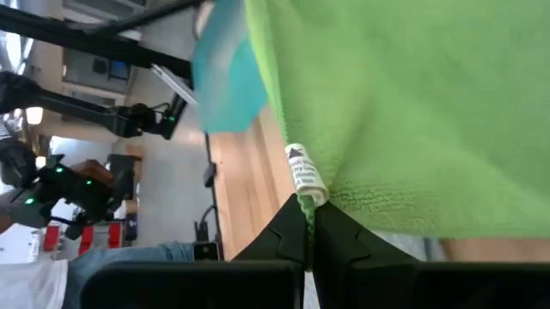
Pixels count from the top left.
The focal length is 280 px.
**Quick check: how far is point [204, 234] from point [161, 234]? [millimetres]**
4019 mm.

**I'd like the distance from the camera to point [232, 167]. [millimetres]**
480 mm.

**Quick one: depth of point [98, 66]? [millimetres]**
5775 mm.

